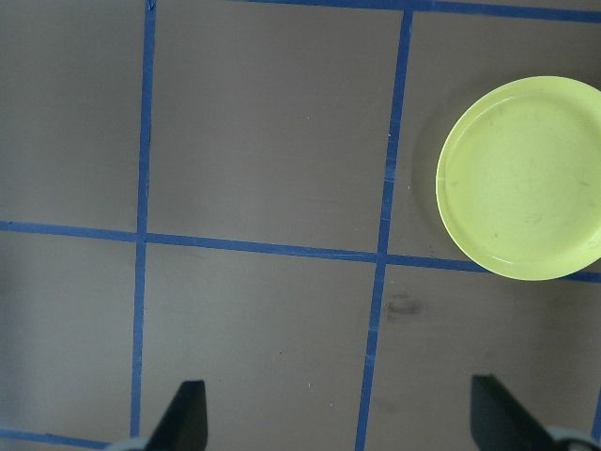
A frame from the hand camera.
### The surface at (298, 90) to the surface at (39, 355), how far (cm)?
about 39.3 cm

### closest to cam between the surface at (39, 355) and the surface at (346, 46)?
the surface at (346, 46)

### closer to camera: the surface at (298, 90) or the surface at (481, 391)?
the surface at (481, 391)

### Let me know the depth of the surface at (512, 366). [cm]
about 43.6 cm

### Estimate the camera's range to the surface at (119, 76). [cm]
about 42.1 cm

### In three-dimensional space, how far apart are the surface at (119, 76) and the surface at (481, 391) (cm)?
about 41.8 cm

